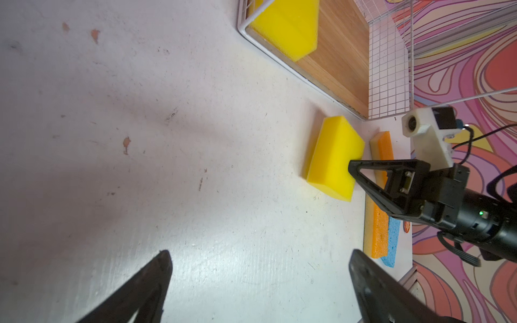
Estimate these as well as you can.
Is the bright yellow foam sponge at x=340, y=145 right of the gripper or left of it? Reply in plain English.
right
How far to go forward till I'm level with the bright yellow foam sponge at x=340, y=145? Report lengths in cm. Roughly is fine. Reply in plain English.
15 centimeters in the pointing direction.
